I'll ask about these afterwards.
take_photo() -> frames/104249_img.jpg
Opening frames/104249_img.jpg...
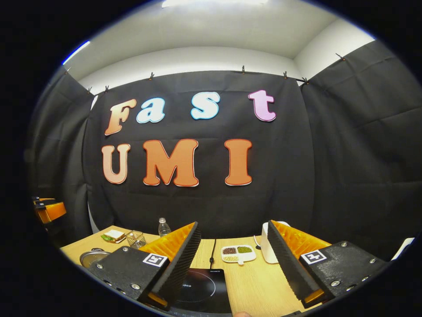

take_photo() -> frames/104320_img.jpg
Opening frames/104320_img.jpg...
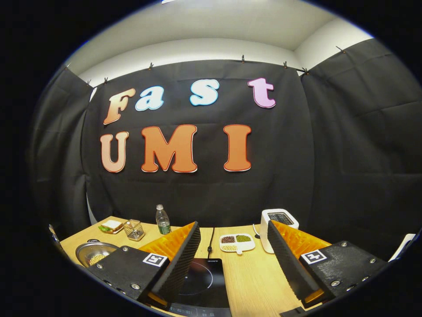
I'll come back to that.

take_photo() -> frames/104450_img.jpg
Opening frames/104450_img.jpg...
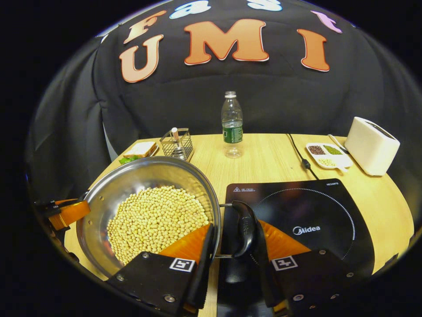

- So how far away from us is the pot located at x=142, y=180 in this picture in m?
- 0.276 m
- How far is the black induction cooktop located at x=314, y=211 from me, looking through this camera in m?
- 0.184 m
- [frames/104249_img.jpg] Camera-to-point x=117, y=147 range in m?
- 0.835 m
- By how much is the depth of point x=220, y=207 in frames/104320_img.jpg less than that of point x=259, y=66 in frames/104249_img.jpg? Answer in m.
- 0.285 m
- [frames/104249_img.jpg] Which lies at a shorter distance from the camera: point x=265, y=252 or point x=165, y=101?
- point x=265, y=252
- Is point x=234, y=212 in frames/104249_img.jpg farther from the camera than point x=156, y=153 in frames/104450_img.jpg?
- yes
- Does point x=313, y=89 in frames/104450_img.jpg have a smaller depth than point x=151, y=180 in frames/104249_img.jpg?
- yes
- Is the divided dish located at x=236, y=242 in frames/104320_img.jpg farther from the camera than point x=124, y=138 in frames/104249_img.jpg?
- no
